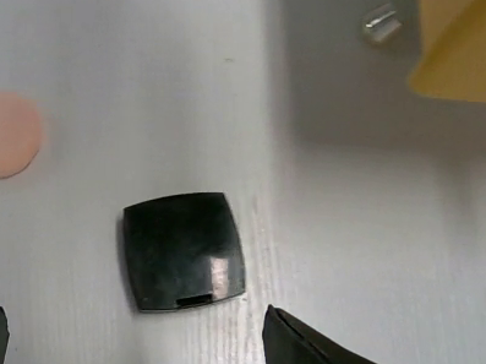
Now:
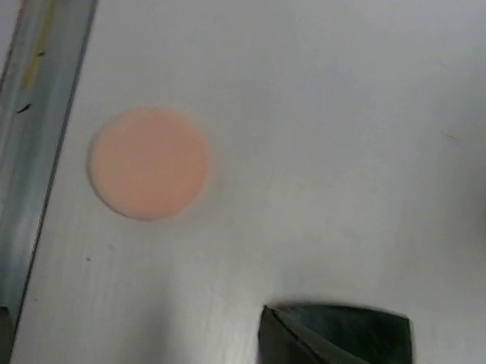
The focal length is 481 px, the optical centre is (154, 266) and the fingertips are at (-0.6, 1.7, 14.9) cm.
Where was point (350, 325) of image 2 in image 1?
[178, 207]
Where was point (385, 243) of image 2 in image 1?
[197, 146]
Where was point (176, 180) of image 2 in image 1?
[19, 141]
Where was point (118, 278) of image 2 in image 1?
out of view
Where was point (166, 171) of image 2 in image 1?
[9, 136]
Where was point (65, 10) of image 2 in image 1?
out of view
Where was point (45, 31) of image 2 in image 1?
out of view
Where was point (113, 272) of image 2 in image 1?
out of view
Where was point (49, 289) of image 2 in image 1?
out of view
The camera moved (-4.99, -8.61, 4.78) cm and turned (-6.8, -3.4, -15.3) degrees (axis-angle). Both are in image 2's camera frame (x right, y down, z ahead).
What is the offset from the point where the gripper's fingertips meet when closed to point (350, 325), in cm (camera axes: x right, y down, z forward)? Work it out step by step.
In image 1: (178, 207)
Lens distortion: small
Without the rotation = (178, 207) rotated by (6.8, 3.4, 15.3) degrees = (230, 161)
Shift in y = 161 − 325 = -164 px
Pixels from centre = 161 − 266 = -105 px
Depth = (focal length × move down − pixels from centre × move ahead) ÷ shift = (481 × (-8.61) − (-105) × 4.78) ÷ (-164) = (-4141.41 − (-501.9)) ÷ (-164) = -3639.51 ÷ (-164) = 22.2 cm
Right of the camera = (x − centre x) × depth ÷ focal length = (350 − 154) × 22.2 ÷ 481 = 9.0 cm
Down from the camera = (y − centre y) × depth ÷ focal length = (325 − 266) × 22.2 ÷ 481 = 2.7 cm
Offset = (right, down, depth) − fingertips = (9.0, 2.7, 22.2) − (-0.6, 1.7, 14.9) = (9.6, 1.0, 7.3) cm
Between the fingers? no
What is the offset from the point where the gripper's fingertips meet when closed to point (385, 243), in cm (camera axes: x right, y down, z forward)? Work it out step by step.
In image 1: (197, 146)
Lens distortion: small
Without the rotation = (197, 146) rotated by (6.8, 3.4, 15.3) degrees = (267, 103)
Shift in y = 103 − 243 = -140 px
Pixels from centre = 103 − 266 = -163 px
Depth = (focal length × move down − pixels from centre × move ahead) ÷ shift = (481 × (-8.61) − (-163) × 4.78) ÷ (-140) = (-4141.41 − (-779.14)) ÷ (-140) = -3362.27 ÷ (-140) = 24.0 cm
Right of the camera = (x − centre x) × depth ÷ focal length = (385 − 154) × 24.0 ÷ 481 = 11.5 cm
Down from the camera = (y − centre y) × depth ÷ focal length = (243 − 266) × 24.0 ÷ 481 = -1.1 cm
Offset = (right, down, depth) − fingertips = (11.5, -1.1, 24.0) − (-0.6, 1.7, 14.9) = (12.1, -2.8, 9.1) cm
Between the fingers? no
